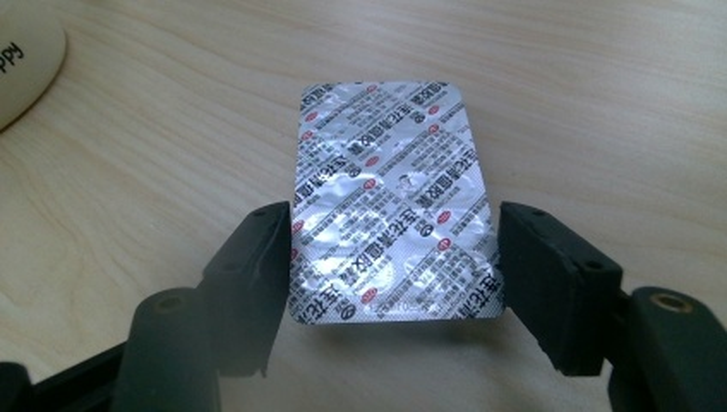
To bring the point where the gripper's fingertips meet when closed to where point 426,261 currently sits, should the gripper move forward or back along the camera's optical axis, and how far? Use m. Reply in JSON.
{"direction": "back", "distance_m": 0.023}

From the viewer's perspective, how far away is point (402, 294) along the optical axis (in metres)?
0.09

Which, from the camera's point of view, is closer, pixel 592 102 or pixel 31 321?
pixel 31 321

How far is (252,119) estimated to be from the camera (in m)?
0.17

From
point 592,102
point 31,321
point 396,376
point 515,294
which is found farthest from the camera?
point 592,102

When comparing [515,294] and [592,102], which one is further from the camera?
[592,102]

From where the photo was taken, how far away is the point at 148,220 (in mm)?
148

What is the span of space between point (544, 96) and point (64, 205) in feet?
0.68

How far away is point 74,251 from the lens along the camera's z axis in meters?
0.14

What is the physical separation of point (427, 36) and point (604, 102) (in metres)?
0.09

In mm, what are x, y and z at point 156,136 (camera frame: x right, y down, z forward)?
(-95, -32, 171)

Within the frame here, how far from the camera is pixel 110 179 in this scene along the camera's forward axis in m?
0.16

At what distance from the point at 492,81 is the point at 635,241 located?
85 mm

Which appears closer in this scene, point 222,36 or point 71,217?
point 71,217

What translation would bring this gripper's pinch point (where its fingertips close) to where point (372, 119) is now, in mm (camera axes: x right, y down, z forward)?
(-6, -34, 7)

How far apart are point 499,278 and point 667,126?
11.2cm

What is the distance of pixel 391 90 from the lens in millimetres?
132

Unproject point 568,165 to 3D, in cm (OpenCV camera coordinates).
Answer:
(7.7, -1.5, 13.9)

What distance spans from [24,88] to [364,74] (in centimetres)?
17.1

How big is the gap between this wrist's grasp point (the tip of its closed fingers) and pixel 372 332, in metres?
0.03

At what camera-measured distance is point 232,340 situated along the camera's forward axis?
0.229ft

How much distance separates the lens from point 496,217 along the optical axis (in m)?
0.13

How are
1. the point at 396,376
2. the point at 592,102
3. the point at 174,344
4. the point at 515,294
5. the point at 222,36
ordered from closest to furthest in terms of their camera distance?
the point at 174,344 < the point at 515,294 < the point at 396,376 < the point at 592,102 < the point at 222,36

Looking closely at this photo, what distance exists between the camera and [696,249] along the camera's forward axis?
0.12 metres

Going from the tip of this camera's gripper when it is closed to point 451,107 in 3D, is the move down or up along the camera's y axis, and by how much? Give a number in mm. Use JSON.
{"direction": "up", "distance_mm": 39}

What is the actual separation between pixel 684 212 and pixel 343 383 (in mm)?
126

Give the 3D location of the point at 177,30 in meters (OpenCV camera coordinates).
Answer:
(-0.106, -0.100, 0.212)
